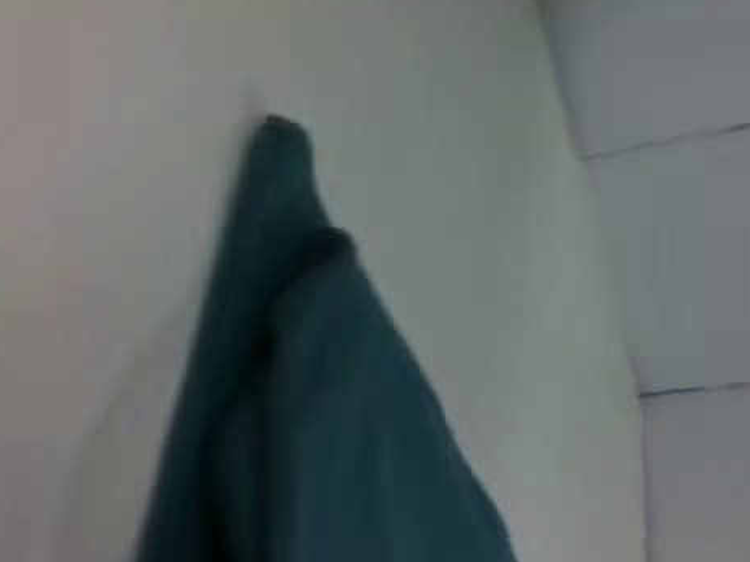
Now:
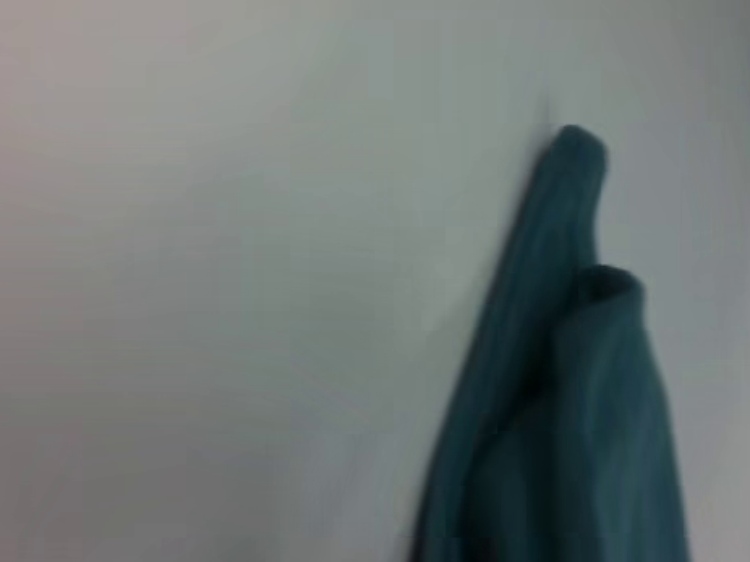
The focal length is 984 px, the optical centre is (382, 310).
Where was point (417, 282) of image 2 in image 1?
[126, 290]
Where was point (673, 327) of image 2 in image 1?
[437, 249]
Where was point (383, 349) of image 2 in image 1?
[97, 354]
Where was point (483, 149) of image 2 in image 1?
[185, 157]
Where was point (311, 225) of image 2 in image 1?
[3, 275]
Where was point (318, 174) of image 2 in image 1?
[3, 231]
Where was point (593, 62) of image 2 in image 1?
[307, 38]
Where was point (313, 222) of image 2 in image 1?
[4, 272]
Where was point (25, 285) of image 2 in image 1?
out of view
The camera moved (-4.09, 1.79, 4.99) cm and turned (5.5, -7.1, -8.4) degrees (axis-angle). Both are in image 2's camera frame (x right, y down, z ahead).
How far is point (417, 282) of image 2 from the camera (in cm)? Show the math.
Match in image 1: (126, 290)
Lens distortion: small
Without the rotation = (126, 290) rotated by (-5.5, 7.1, 8.4) degrees = (251, 356)
Disparity in x = 251 - 417 = -166 px
Pixels from centre = 251 - 382 = -131 px
Depth = (focal length × move right - pixels from centre × move ahead) / disparity = (984 × (-4.09) - (-131) × 4.99) / (-166) = (-4024.56 - (-653.69)) / (-166) = -3370.87 / (-166) = 20.3 cm
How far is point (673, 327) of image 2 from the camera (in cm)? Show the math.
Match in image 1: (437, 249)
Lens distortion: small
Without the rotation = (437, 249) rotated by (-5.5, 7.1, 8.4) degrees = (562, 361)
Disparity in x = 562 - 673 = -111 px
Pixels from centre = 562 - 382 = 180 px
Depth = (focal length × move right - pixels from centre × move ahead) / disparity = (984 × (-4.09) - 180 × 4.99) / (-111) = (-4024.56 - 898.2) / (-111) = -4922.76 / (-111) = 44.3 cm
